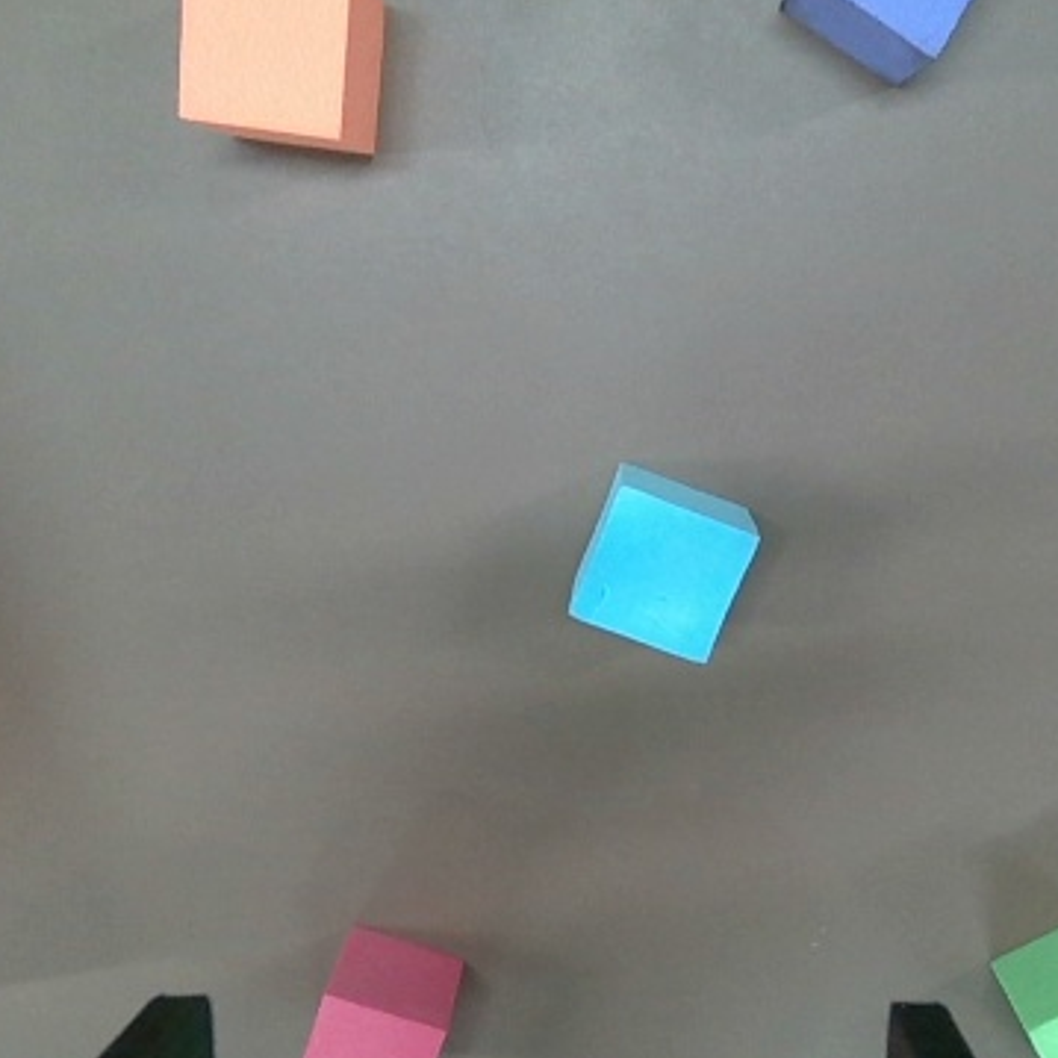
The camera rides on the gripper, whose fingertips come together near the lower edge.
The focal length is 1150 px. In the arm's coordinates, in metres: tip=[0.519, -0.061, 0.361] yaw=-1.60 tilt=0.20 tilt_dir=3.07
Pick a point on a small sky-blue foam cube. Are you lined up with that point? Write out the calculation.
Small sky-blue foam cube: pixel (667, 555)
Going straight down, the gripper lands at: (606, 532)
Offset right in the picture: about 0.024 m
Offset up in the picture: about -0.009 m
Picture right, in the arm's axes = (cos(yaw), sin(yaw)) = (cos(-1.60), sin(-1.60)) = (-0.029, -1.000)
Picture up, in the arm's axes = (-sin(yaw), cos(yaw)) = (1.000, -0.029)
Move = offset right * picture right + offset up * picture up = 0.024 * (-0.029, -1.000) + (-0.009) * (1.000, -0.029) = (-0.010, -0.024) m
New position = tip + move = (0.519, -0.061) + (-0.010, -0.024) = (0.509, -0.085) m
Distance to move = sqrt((-0.010)^2 + (-0.024)^2) = 0.026 m
Lined up (within 0.02 m)? 0.026 >= 0.02, so no
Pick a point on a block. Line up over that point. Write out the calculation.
Block: pixel (281, 30)
Going straight down, the gripper lands at: (606, 532)
Offset right in the picture: about -0.112 m
Offset up in the picture: about 0.189 m
Picture right, in the arm's axes = (cos(yaw), sin(yaw)) = (cos(-1.60), sin(-1.60)) = (-0.029, -1.000)
Picture up, in the arm's axes = (-sin(yaw), cos(yaw)) = (1.000, -0.029)
Move = offset right * picture right + offset up * picture up = -0.112 * (-0.029, -1.000) + 0.189 * (1.000, -0.029) = (0.192, 0.107) m
New position = tip + move = (0.519, -0.061) + (0.192, 0.107) = (0.711, 0.046) m
Distance to move = sqrt(0.192^2 + 0.107^2) = 0.220 m
Lined up to begin with (within 0.02 m)? 0.220 >= 0.02, so no
